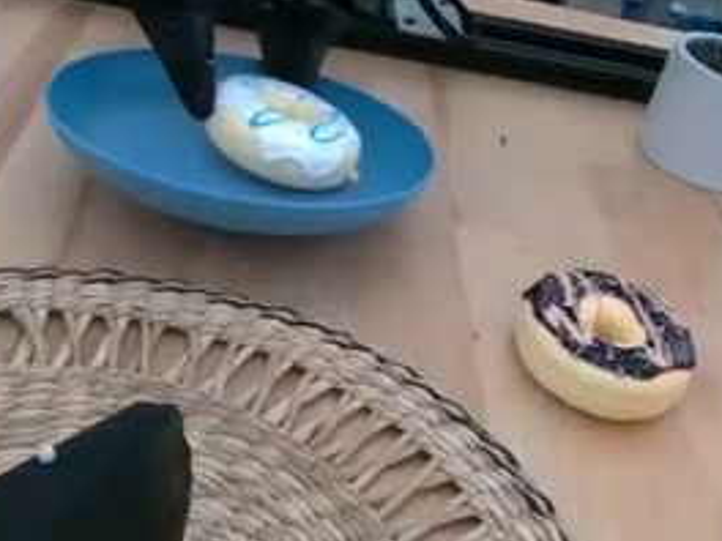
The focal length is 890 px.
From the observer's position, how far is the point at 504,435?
35.8 centimetres

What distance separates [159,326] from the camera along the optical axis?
1.196ft

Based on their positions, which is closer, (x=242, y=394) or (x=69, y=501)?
(x=69, y=501)

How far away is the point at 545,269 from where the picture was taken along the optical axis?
1.513 feet

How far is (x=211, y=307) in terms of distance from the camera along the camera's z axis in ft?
1.242

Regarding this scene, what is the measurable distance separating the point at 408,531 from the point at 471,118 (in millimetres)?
342

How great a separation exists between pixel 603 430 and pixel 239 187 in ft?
0.667

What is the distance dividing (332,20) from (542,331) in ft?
0.721

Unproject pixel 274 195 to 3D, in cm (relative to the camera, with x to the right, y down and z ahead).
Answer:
(-4.0, -3.6, 42.4)

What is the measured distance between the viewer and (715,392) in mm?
407

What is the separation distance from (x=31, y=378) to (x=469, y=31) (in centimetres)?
43.3

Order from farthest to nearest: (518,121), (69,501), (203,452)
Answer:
(518,121) > (203,452) > (69,501)

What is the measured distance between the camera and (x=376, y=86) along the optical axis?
60.0 cm

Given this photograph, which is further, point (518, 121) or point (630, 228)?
point (518, 121)

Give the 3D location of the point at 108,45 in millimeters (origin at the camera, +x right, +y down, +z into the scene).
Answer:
(-159, -143, 568)

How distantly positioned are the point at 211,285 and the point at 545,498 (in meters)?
0.172

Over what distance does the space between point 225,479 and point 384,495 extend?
0.186ft

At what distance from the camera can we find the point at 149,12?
16.84 inches

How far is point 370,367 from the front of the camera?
0.368 metres

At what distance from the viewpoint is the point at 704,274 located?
0.487 metres

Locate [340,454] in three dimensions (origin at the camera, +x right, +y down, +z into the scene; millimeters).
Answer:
(-7, 68, 329)

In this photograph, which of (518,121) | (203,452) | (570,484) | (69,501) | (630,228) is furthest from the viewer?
(518,121)

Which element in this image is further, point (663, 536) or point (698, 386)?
point (698, 386)
